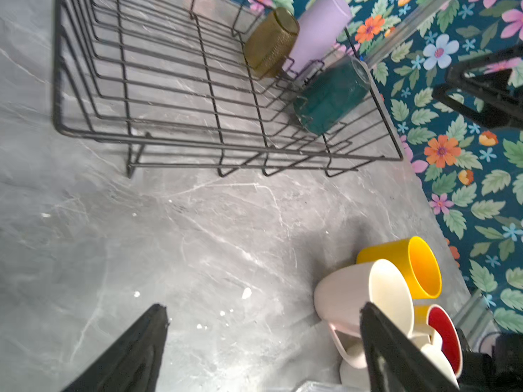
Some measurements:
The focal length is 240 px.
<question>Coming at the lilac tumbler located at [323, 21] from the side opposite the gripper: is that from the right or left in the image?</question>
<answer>Right</answer>
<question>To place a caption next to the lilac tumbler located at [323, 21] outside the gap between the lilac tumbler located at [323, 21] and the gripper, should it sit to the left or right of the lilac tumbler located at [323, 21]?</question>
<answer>Right</answer>
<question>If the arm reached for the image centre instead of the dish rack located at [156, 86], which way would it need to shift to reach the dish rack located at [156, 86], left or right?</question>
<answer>Left</answer>
